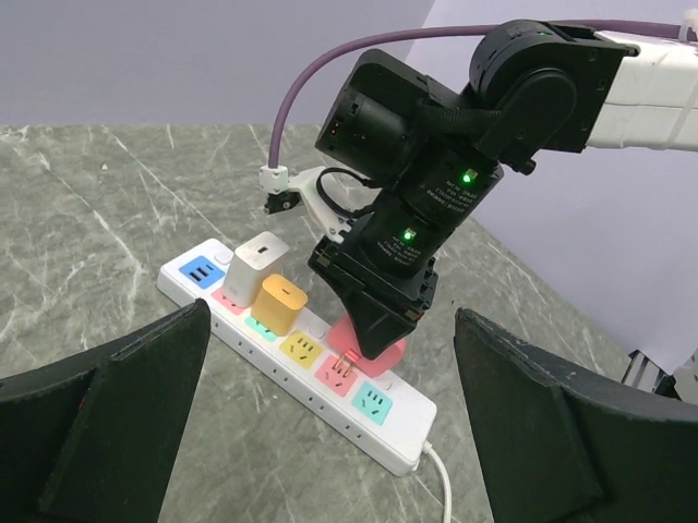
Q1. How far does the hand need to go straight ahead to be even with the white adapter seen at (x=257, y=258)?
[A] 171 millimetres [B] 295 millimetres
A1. A

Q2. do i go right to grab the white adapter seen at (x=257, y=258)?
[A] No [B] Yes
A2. A

